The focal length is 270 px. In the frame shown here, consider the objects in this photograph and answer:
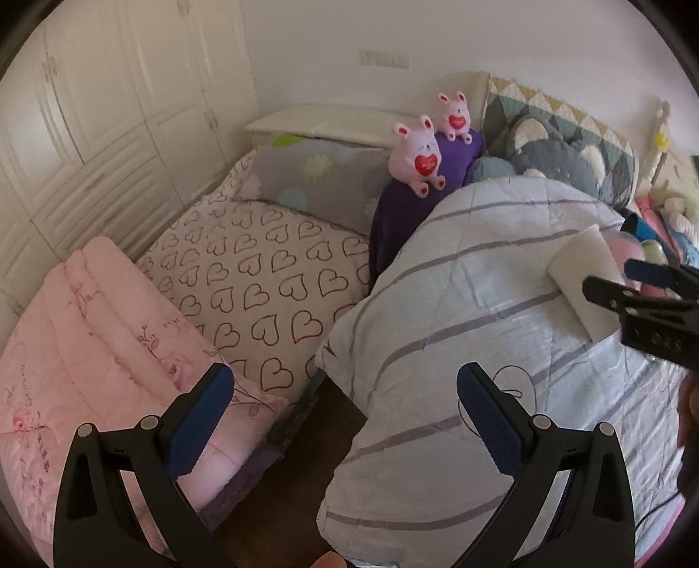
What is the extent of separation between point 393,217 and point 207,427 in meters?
0.55

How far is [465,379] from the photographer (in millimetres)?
100

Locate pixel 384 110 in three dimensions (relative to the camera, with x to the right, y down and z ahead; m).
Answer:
(0.206, -0.901, 1.147)

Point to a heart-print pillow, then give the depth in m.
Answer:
(262,271), 0.799 m

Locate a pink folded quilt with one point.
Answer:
(87, 341)

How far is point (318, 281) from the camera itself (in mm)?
760

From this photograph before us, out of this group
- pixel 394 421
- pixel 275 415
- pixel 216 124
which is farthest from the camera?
pixel 216 124

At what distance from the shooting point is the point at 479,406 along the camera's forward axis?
0.09 metres

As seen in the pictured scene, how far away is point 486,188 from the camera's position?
0.29m

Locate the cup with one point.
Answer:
[580,261]

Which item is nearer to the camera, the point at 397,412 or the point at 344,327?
the point at 397,412

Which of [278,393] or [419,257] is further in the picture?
[278,393]

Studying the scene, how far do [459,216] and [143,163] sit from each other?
60.52 inches

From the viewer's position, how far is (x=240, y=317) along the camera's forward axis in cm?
70.9

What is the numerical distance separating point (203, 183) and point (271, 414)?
60.66 inches

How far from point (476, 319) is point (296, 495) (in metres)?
0.82

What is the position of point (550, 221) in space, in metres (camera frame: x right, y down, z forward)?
(0.257, -0.082, 0.255)

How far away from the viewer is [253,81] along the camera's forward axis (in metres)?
1.33

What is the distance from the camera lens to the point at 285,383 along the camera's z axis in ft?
1.95

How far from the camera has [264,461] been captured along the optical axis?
0.46 meters
